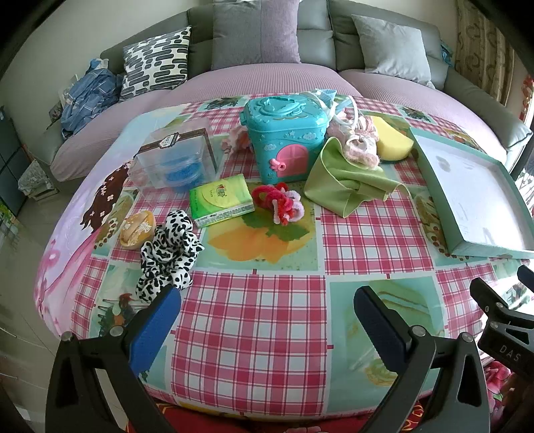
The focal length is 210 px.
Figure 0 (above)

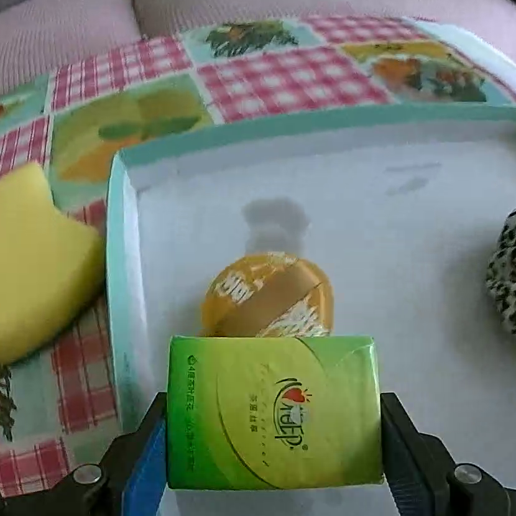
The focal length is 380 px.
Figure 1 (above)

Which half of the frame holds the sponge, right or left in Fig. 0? right
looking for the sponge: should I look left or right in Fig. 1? left
